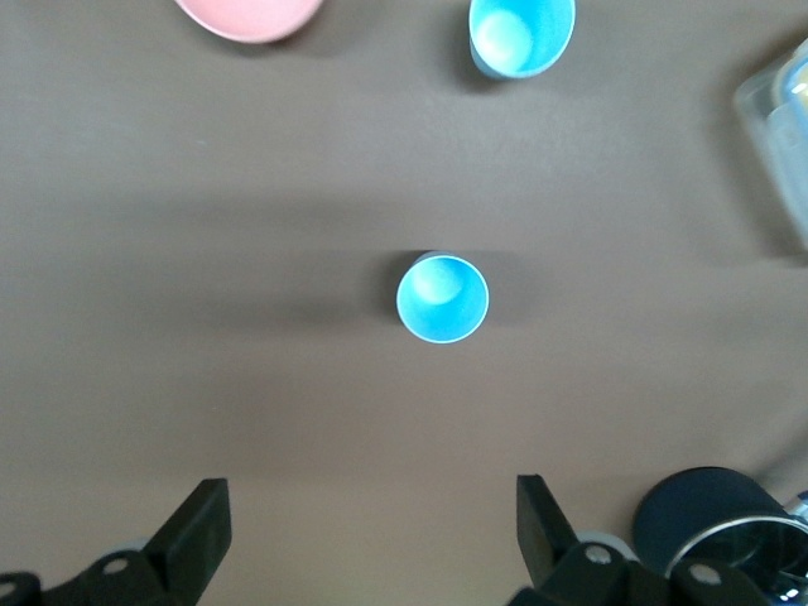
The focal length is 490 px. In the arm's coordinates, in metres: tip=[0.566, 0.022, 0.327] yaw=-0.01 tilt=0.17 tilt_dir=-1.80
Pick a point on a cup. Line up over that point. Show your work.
Cup: at (442, 299)
Going straight down, the gripper lands at: (404, 277)
Error right in the image ≈ 0.037 m
Error up in the image ≈ -0.027 m
Image right, in the arm's axes = (cos(yaw), sin(yaw)) = (cos(-0.01), sin(-0.01)) = (1.000, -0.010)
Image up, in the arm's axes = (-sin(yaw), cos(yaw)) = (0.010, 1.000)
Move = error right * image right + error up * image up = 0.037 * (1.000, -0.010) + (-0.027) * (0.010, 1.000) = (0.037, -0.027) m
Target = tip + move = (0.566, 0.022) + (0.037, -0.027) = (0.603, -0.005) m
Distance to move = sqrt(0.037^2 + (-0.027)^2) = 0.046 m
Lined up to begin with (within 0.02 m)? 0.046 >= 0.02, so no
